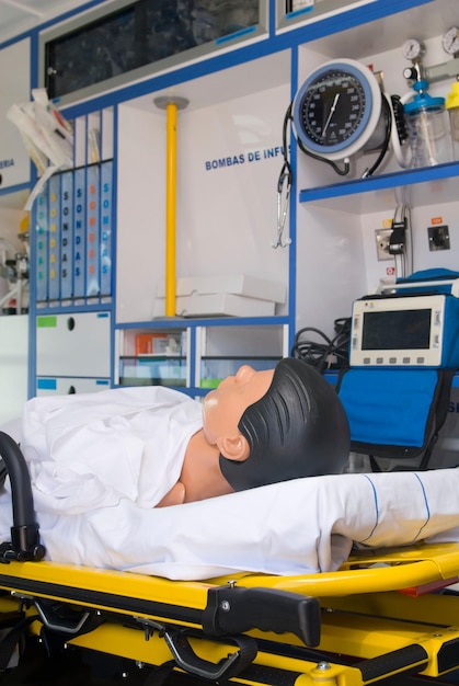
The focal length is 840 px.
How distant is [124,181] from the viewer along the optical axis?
11.6ft

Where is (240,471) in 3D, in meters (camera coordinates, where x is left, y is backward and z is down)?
(-0.02, -1.46, 0.22)

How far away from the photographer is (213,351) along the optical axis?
3.21 metres

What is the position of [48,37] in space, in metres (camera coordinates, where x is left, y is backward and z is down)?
(0.84, -3.92, -1.43)

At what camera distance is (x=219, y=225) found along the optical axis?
140 inches

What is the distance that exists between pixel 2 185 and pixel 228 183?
1276mm

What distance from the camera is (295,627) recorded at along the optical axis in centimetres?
108

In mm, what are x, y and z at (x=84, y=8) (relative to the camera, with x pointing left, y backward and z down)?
(649, -3762, -1502)

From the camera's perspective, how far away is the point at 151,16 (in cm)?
351

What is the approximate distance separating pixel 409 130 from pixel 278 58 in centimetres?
55

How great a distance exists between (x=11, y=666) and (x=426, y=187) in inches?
72.8

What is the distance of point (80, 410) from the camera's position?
176cm

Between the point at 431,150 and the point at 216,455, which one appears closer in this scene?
the point at 216,455

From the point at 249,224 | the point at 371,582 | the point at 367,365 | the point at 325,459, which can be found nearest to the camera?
the point at 371,582

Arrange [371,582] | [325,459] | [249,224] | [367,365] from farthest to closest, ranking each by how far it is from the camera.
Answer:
[249,224]
[367,365]
[325,459]
[371,582]

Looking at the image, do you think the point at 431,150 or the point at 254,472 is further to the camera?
the point at 431,150

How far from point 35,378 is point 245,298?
4.25 ft

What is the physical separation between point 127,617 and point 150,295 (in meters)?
2.33

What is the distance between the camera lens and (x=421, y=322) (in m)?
2.47

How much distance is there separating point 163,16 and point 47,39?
2.43 feet

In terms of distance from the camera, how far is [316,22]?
9.28 ft

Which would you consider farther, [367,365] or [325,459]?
[367,365]

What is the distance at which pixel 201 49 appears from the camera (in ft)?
10.4
